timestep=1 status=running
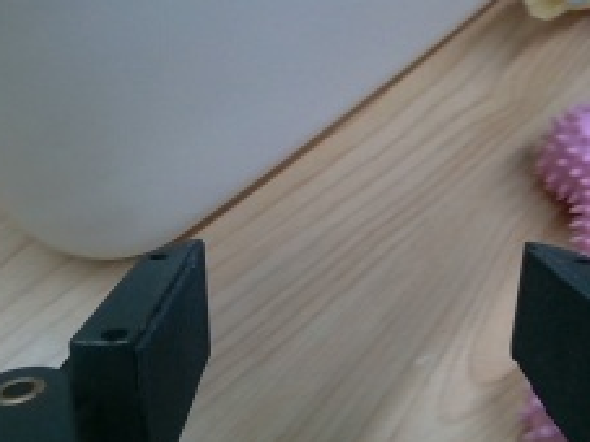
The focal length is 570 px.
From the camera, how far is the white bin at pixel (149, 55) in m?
~0.125 meters
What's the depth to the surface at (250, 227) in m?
~0.184 meters
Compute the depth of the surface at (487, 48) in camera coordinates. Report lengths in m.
~0.233 meters
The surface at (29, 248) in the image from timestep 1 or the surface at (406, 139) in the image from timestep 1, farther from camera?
the surface at (406, 139) in the image from timestep 1
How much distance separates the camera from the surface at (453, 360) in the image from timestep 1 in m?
~0.161 meters
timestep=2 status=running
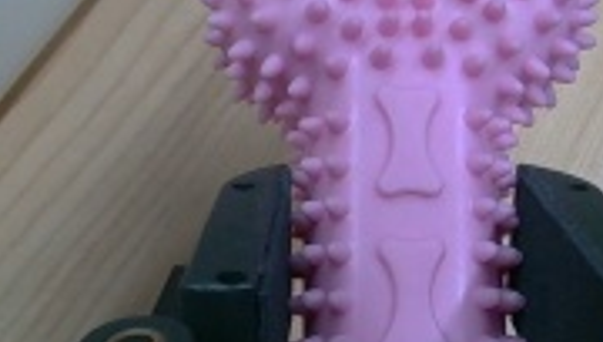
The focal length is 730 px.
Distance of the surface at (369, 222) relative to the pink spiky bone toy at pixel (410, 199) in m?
~0.005 meters
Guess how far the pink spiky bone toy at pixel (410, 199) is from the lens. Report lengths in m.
~0.083 meters
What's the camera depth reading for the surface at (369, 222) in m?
~0.082 meters
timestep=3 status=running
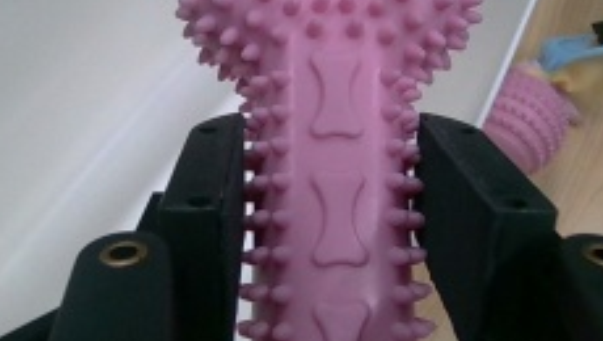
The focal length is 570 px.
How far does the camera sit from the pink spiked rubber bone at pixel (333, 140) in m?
~0.083 meters
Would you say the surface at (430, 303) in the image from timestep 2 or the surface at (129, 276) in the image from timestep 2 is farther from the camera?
the surface at (129, 276) in the image from timestep 2
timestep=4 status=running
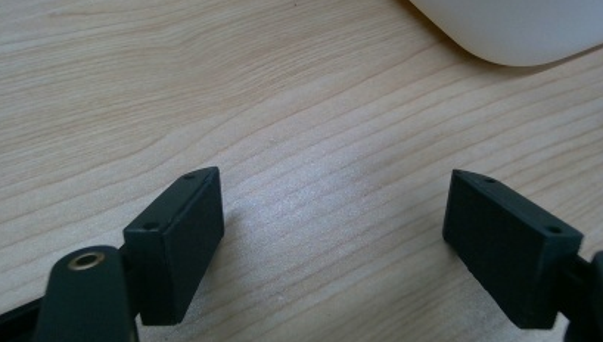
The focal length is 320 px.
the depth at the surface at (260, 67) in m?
~0.140 meters
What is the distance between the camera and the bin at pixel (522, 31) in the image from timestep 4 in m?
~0.118 meters
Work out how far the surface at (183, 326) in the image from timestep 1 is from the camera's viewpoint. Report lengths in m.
~0.091 meters
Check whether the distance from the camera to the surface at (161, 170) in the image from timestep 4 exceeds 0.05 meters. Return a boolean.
true
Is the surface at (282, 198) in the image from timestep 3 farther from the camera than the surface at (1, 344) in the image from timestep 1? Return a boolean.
false
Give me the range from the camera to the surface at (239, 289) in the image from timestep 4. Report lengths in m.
~0.097 meters
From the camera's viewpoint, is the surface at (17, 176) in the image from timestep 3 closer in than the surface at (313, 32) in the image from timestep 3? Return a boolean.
false
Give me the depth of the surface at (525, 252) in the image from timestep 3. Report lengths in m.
~0.073 meters
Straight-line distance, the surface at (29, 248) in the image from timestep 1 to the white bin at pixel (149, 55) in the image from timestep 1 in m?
~0.086 meters
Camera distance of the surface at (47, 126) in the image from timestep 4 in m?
~0.124 meters
